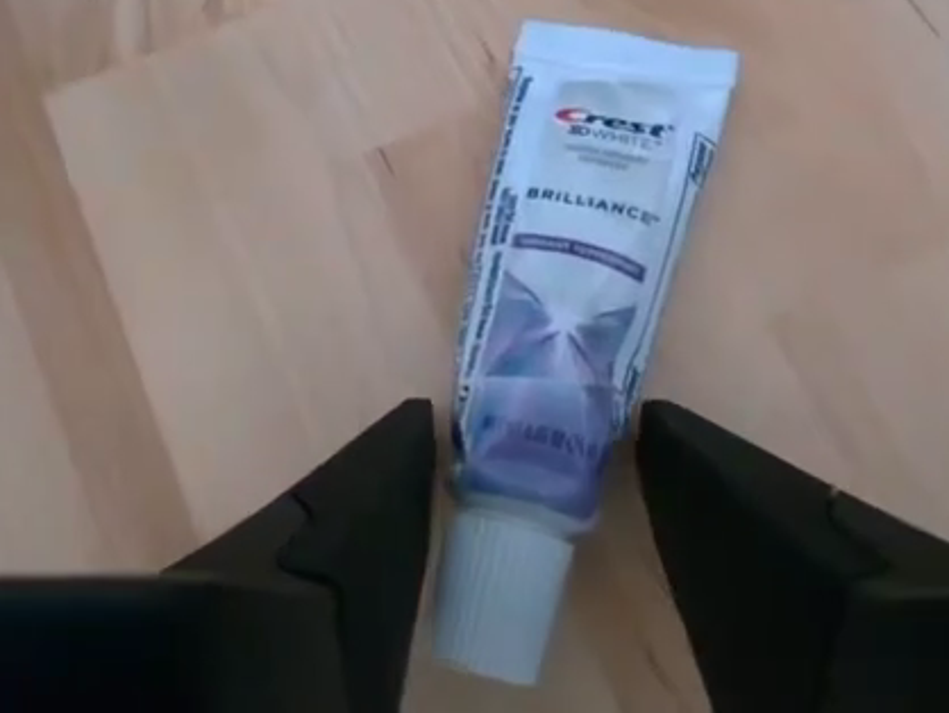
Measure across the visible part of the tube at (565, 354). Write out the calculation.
Actual span: about 2.3 cm
Edge pixels: (459, 333), (644, 371)
Apparent span = sqrt((644 - 459)^2 + (371 - 333)^2) = 189 px
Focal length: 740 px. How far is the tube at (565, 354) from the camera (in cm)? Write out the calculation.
Distance from the camera = focal length * actual span / apparent span = 740 * 2.3 / 189 = 9.0 cm
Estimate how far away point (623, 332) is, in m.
0.09
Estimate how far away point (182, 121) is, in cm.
11.2
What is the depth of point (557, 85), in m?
0.10
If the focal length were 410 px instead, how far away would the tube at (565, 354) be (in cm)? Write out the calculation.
Distance from the camera = focal length * actual span / apparent span = 410 * 2.3 / 189 = 5.0 cm
